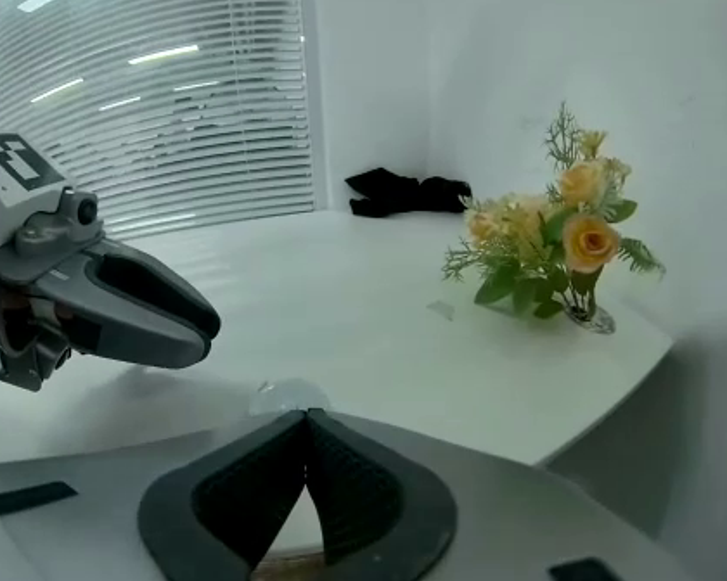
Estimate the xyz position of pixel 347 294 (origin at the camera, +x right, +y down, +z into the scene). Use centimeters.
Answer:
(-1.8, 0.5, 28.8)

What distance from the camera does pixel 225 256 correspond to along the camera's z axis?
1.234 feet

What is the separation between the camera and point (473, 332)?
9.33 inches

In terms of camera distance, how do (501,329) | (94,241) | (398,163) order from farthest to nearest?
(398,163), (501,329), (94,241)

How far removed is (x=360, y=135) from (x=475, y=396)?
22.70 inches

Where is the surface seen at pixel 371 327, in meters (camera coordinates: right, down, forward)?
(0.008, 0.034, 0.241)

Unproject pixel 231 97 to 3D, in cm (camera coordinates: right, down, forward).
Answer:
(-26.7, -42.0, 43.3)

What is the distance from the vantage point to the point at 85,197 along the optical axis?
101 mm

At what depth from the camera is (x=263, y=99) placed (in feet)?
1.51

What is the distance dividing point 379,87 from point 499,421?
2.135 feet

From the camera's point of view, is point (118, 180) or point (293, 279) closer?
point (293, 279)

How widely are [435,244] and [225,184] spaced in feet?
1.54

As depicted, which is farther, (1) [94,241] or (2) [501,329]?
(2) [501,329]

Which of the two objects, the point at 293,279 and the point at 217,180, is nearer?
the point at 293,279

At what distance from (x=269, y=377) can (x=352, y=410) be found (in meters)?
0.07

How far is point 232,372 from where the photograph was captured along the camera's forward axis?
0.18 m

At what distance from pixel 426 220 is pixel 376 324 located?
363 mm

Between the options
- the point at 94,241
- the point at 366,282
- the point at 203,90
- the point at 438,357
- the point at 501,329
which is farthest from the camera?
the point at 203,90

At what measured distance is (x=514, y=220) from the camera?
215mm

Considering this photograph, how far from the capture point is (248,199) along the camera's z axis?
55.3cm

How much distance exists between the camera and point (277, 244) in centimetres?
42.0

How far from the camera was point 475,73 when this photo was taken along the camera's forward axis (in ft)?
1.38

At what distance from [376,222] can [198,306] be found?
0.42m
